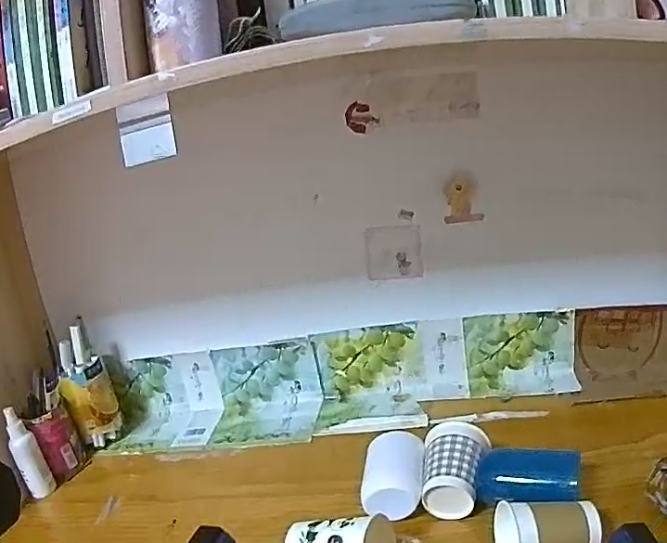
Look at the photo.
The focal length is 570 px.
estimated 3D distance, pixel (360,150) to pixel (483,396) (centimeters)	36.0
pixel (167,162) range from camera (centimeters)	73.8
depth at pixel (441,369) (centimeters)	77.1
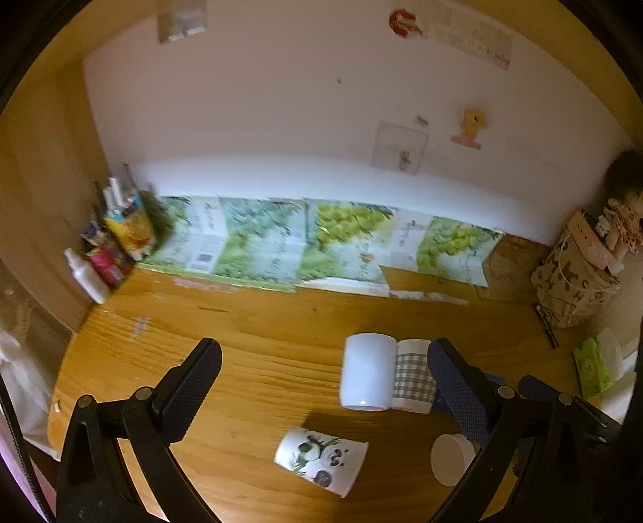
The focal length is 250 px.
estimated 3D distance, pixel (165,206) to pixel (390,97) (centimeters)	43.8
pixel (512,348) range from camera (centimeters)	32.3
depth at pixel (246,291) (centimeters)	38.1
